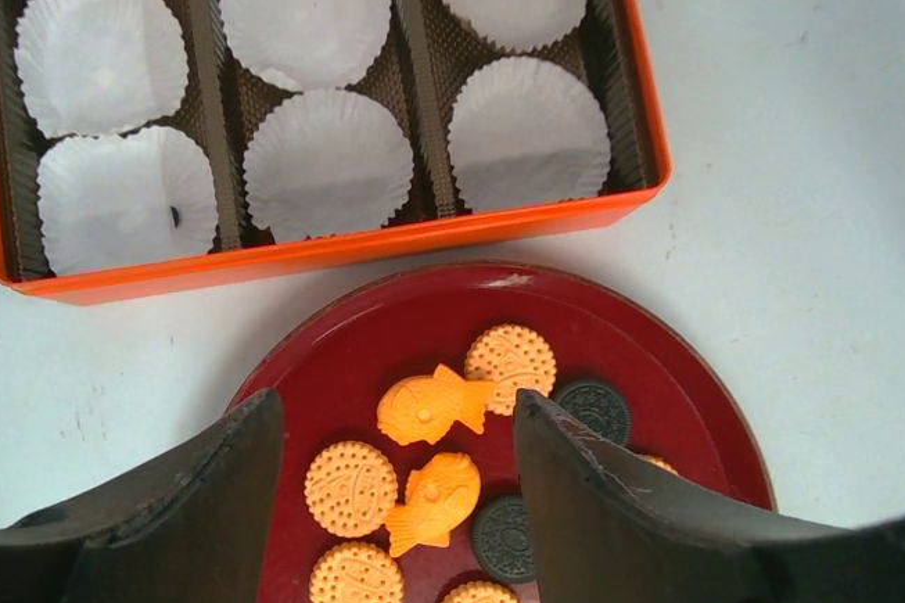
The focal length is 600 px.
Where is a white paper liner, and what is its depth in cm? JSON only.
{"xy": [100, 56], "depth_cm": 32.2}
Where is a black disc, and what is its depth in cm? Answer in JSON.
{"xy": [501, 537], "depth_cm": 30.8}
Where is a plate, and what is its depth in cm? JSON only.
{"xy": [402, 326], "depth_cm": 32.2}
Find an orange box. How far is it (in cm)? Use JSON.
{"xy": [247, 264], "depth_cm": 28.1}
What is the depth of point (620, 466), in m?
0.094
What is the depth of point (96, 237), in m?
0.307
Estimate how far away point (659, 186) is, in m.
0.278
